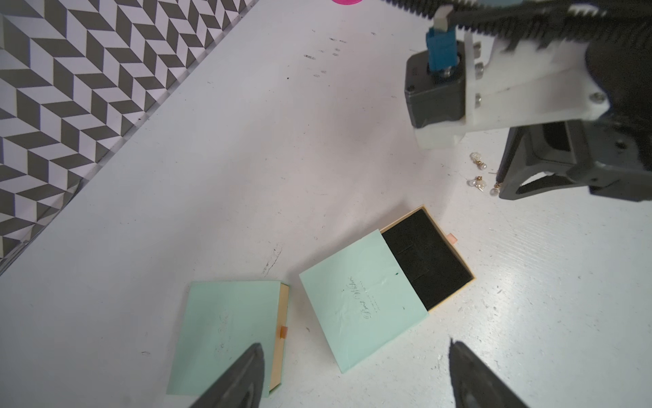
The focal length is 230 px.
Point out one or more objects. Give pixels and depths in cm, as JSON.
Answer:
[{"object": "mint sleeve", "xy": [359, 300], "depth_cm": 21.1}]

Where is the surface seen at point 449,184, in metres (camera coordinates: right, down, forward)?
(0.139, -0.030, 0.281)

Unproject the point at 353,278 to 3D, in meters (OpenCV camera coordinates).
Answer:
(0.016, 0.060, 0.217)

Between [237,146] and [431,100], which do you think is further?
[237,146]

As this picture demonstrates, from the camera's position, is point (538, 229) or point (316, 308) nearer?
point (316, 308)

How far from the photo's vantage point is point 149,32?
1.096ft

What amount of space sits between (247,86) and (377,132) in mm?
220

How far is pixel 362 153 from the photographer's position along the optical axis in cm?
30.4

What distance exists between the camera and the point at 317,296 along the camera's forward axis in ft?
0.701

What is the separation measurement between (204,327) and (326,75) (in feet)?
1.148

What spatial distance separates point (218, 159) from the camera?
317mm

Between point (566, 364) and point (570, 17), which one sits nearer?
point (570, 17)

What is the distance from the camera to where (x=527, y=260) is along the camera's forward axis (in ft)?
0.816

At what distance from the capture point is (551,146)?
125mm

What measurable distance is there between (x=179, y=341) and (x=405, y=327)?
7.97 inches

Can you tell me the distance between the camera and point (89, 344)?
243 millimetres

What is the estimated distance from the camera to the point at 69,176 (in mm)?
316

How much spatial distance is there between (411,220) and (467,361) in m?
0.178
